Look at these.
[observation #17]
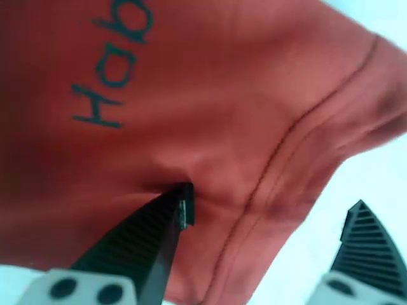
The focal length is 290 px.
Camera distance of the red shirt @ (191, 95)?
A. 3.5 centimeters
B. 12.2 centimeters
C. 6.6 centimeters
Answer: B
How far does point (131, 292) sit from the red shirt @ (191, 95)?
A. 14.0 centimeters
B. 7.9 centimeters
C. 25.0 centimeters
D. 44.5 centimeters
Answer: B
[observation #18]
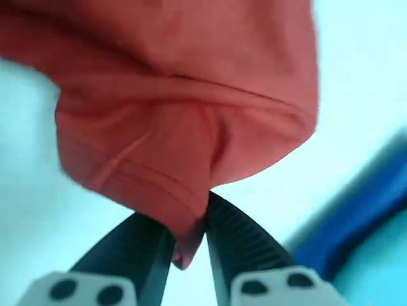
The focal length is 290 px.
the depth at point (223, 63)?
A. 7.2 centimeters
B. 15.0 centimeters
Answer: B
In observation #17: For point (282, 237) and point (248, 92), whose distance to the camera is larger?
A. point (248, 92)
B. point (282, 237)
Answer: B
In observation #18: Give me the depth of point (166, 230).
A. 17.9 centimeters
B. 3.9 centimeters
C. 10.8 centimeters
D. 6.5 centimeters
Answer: C
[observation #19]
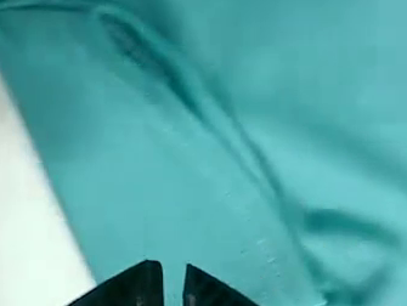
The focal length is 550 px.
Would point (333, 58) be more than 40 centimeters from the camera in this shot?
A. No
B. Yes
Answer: A
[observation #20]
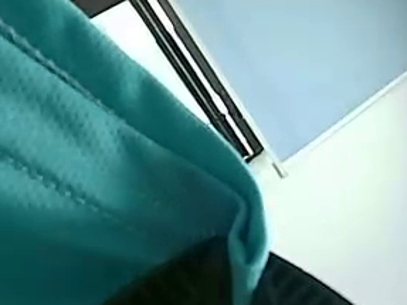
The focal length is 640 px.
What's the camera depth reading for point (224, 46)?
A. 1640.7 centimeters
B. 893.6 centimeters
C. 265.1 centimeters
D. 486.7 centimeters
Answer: C
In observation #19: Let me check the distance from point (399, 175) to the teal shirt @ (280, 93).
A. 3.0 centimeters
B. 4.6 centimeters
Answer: B
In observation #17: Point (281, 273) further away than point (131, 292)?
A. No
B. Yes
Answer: B
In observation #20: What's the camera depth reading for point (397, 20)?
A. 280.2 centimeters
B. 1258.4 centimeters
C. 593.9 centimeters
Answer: A
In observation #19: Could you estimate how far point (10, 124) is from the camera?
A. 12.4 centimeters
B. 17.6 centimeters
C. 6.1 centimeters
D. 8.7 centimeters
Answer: B
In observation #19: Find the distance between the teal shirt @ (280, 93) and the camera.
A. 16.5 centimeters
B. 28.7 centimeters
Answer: A
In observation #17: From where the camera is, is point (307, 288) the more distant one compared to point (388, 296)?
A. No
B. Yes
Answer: B
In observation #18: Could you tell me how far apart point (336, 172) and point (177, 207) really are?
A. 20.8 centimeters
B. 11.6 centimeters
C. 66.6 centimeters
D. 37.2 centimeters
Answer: B
